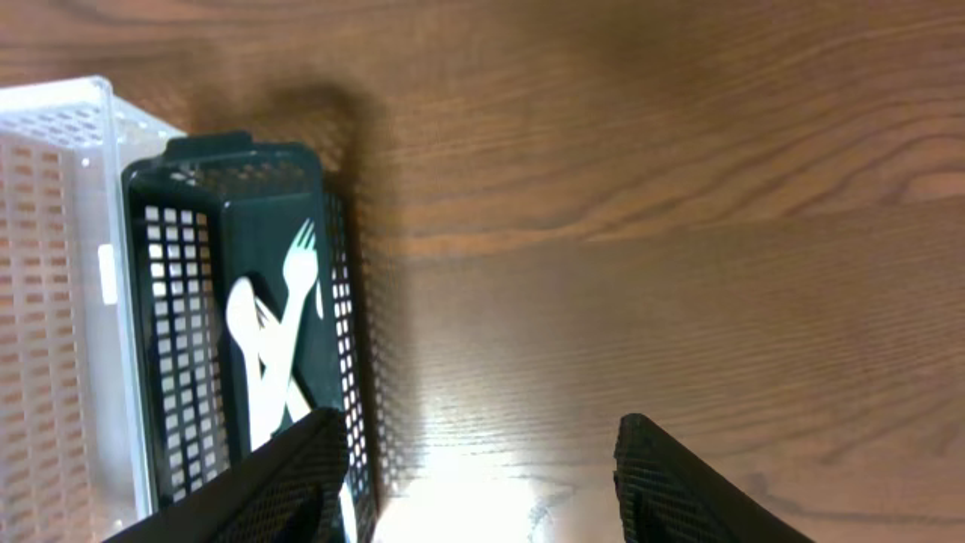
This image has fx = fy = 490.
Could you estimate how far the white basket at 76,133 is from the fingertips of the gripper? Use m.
About 0.404 m.
